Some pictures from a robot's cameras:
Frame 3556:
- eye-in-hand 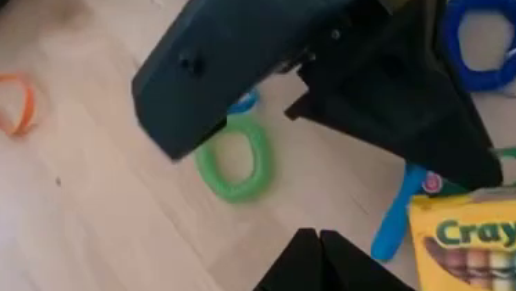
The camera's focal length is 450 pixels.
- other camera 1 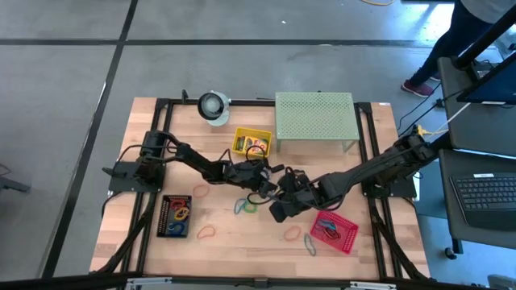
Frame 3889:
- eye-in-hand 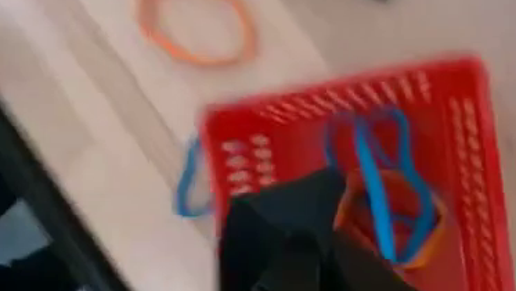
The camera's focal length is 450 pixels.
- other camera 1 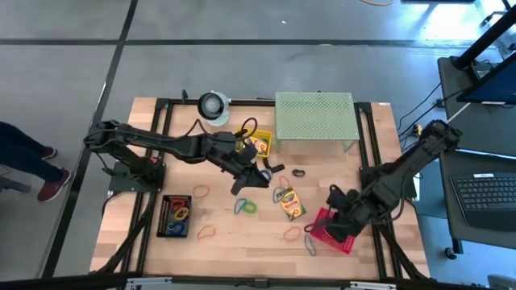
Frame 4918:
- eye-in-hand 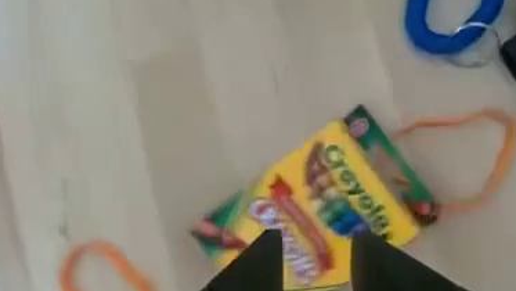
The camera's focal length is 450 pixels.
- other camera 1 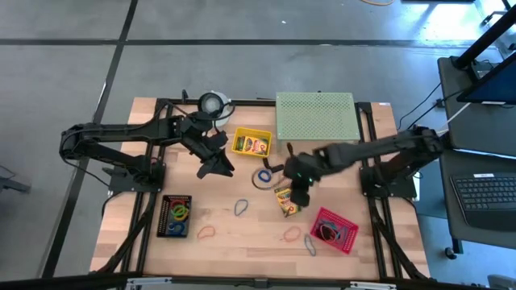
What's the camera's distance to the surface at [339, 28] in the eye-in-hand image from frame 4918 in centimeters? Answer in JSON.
{"answer_cm": 24.5}

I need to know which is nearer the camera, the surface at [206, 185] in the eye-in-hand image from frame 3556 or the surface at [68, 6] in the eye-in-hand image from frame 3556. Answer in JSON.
{"answer": "surface at [206, 185] in the eye-in-hand image from frame 3556"}

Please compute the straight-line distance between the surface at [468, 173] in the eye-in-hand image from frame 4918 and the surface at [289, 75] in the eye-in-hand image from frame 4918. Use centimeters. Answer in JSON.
{"answer_cm": 10.7}

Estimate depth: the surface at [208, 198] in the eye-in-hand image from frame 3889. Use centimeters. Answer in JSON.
{"answer_cm": 26.0}

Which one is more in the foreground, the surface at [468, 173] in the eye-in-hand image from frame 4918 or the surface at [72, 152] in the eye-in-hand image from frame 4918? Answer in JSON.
{"answer": "surface at [468, 173] in the eye-in-hand image from frame 4918"}

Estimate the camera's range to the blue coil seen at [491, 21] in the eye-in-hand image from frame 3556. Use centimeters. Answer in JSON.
{"answer_cm": 22.8}

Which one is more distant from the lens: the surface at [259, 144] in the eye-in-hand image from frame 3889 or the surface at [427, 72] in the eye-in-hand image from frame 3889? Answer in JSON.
{"answer": "surface at [259, 144] in the eye-in-hand image from frame 3889"}

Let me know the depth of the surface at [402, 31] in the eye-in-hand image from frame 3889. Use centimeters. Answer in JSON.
{"answer_cm": 21.2}

